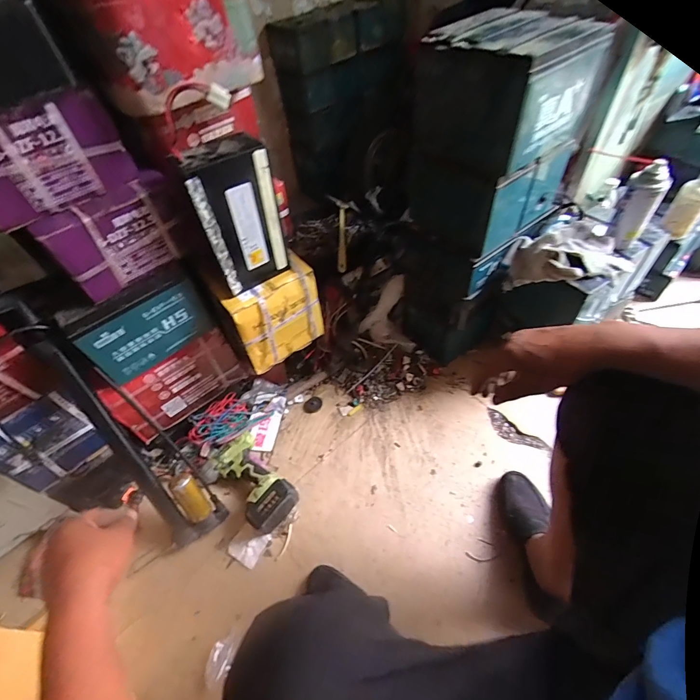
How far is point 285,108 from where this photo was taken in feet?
3.532

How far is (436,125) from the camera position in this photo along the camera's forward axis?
1029mm

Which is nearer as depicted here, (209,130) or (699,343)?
(699,343)

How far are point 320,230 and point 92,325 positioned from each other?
688 mm

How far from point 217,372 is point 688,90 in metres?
1.391

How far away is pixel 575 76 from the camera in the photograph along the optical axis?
0.622 metres

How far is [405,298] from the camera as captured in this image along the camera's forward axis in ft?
3.300

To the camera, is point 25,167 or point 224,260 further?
point 224,260

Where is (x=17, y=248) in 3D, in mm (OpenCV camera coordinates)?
(-535, -163, 591)

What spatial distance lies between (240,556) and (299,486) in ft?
0.619

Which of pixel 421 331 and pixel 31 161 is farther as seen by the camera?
pixel 421 331

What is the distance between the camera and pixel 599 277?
752 mm

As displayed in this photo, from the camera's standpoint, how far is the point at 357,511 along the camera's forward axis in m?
0.844

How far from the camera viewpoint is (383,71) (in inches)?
35.87

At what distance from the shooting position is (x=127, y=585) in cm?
78.8

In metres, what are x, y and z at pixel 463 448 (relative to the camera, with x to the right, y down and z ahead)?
(0.280, 0.244, 0.911)

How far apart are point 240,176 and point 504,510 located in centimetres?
82.1

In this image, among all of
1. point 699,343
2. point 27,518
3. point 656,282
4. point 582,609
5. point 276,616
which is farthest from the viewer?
point 656,282

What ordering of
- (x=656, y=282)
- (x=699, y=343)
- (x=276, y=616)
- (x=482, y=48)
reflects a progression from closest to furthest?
(x=276, y=616) < (x=699, y=343) < (x=482, y=48) < (x=656, y=282)

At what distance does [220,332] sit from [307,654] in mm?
669

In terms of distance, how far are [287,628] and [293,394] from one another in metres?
0.751

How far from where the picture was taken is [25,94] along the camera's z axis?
0.442 meters

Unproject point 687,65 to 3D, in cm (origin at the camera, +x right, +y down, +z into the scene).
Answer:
(81.4, -68.7, 88.8)
